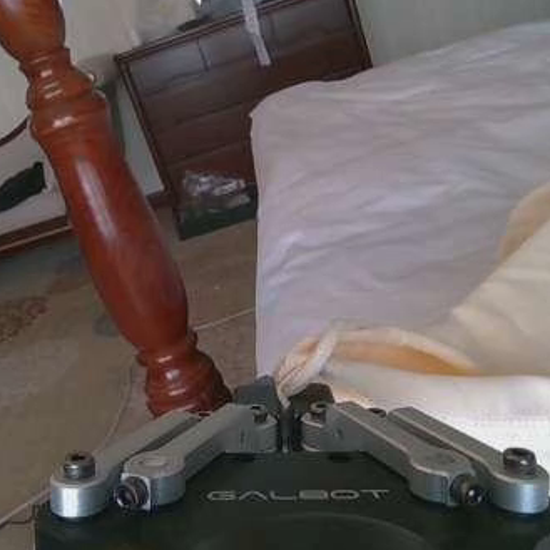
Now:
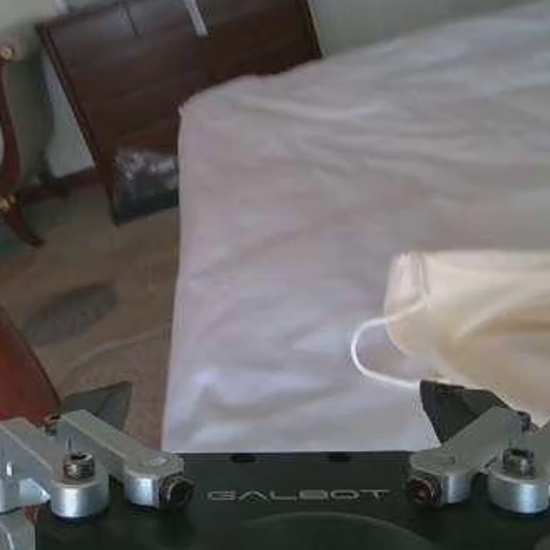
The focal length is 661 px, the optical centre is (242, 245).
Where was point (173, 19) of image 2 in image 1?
[239, 51]
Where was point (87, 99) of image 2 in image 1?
[158, 124]
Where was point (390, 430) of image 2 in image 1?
[440, 237]
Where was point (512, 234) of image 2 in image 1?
[541, 136]
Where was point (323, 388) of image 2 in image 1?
[387, 226]
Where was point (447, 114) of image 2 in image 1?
[491, 83]
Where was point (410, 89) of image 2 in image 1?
[459, 73]
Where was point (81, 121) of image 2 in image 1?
[152, 145]
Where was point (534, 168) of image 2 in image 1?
out of view
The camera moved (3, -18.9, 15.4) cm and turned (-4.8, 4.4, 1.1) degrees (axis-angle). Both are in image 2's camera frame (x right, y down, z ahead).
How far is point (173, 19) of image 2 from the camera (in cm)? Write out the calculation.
Same point in image 1: (239, 51)
Lens distortion: small
Corrected for the turn = (239, 51) rotated by (4.8, -4.4, -1.1) degrees = (183, -11)
Parallax in y = -11 − 19 = -30 px
Pixels from centre = -11 − 245 = -256 px
Depth = (focal length × move down − pixels from centre × move ahead) / parallax = (661 × (-18.9) − (-256) × 15.4) / (-30) = (-12492.9 − (-3942.4)) / (-30) = -8550.5 / (-30) = 285.0 cm
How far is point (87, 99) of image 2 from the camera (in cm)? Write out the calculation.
Same point in image 1: (158, 124)
Lens distortion: small
Corrected for the turn = (158, 124) rotated by (4.8, -4.4, -1.1) degrees = (101, 66)
Parallax in y = 66 − 99 = -33 px
Pixels from centre = 66 − 245 = -179 px
Depth = (focal length × move down − pixels from centre × move ahead) / parallax = (661 × (-18.9) − (-179) × 15.4) / (-33) = (-12492.9 − (-2756.6)) / (-33) = -9736.3 / (-33) = 295.0 cm
